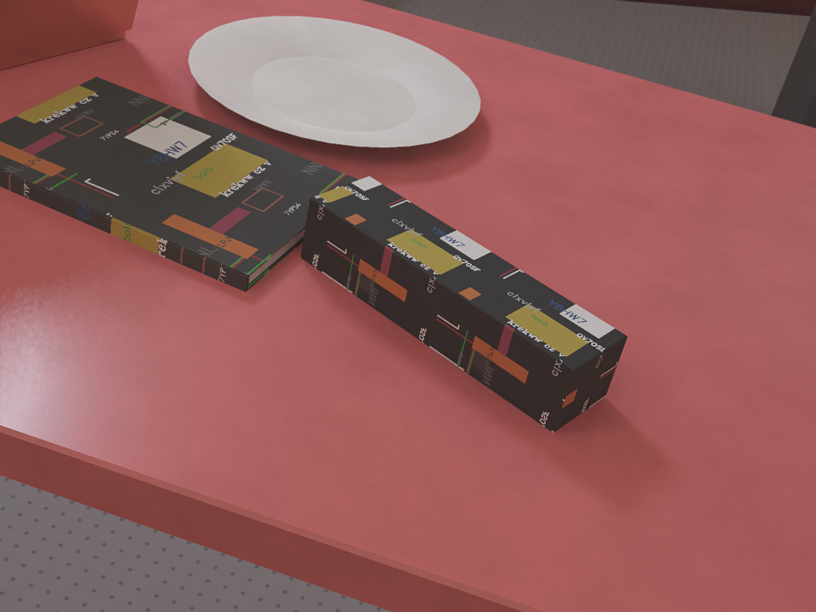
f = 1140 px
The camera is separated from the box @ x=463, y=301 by 56.3 cm.
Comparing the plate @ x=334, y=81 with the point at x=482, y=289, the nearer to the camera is the point at x=482, y=289.
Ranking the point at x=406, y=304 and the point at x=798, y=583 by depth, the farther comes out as the point at x=406, y=304.
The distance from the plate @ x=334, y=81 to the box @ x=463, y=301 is 31.8 cm.
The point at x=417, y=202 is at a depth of 71.2 cm.
